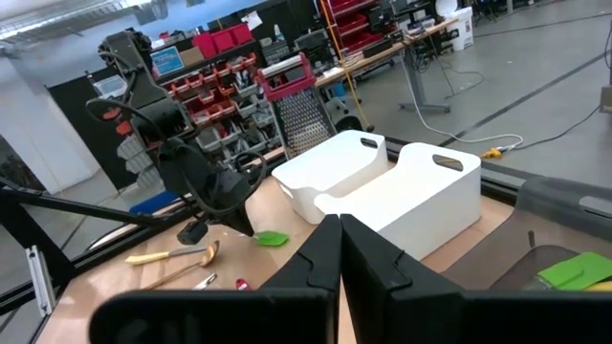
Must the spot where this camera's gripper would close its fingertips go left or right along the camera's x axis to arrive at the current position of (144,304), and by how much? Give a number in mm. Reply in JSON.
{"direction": "left", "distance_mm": 29}

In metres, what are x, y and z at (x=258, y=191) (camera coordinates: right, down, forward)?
(-0.118, 0.042, 0.759)

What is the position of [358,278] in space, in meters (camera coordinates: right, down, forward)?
(0.013, 0.026, 0.077)

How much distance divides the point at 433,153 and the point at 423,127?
104.51 inches

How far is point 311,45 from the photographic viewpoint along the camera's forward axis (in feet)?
11.34

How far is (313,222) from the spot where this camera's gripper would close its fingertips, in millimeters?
434

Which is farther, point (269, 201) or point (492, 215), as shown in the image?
point (269, 201)

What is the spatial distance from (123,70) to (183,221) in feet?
1.26

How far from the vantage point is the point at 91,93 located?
364.9 centimetres

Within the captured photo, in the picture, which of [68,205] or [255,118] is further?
[255,118]

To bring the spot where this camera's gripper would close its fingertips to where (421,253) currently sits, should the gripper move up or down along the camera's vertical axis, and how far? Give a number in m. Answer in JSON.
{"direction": "down", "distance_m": 0.079}

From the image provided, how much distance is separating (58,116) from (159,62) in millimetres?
2955

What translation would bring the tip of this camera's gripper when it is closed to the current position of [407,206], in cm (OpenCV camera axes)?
(10.6, 1.9, 24.7)

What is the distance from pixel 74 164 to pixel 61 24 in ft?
5.91

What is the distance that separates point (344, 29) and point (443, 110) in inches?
88.94

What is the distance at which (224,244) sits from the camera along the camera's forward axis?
59.4cm

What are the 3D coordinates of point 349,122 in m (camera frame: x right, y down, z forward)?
(0.118, -0.143, 0.856)

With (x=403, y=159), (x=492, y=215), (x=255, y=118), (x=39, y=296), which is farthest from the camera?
(x=255, y=118)

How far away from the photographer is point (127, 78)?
1.619 feet

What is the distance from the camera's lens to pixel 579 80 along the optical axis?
102.35 inches

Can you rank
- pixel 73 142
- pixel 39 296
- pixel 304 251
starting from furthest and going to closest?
1. pixel 73 142
2. pixel 39 296
3. pixel 304 251

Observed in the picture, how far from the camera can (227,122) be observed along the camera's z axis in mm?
2418

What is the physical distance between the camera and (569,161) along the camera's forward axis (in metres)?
1.77

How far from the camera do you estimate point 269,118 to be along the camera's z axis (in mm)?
2434

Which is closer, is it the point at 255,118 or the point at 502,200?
the point at 502,200

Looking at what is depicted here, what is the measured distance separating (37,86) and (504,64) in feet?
18.90

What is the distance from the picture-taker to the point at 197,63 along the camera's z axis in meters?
2.19
